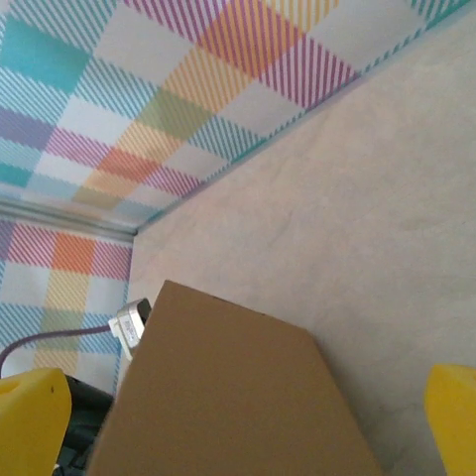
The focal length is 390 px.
To line the gripper up with the cardboard at (229, 392) in its own frame, it must move 12.1 cm down.
The axial distance from the jaws to the cardboard at (229, 392) is 10.8 cm.
The lateral offset of the cardboard at (229, 392) from the gripper fingertips is 0.8 cm to the left.
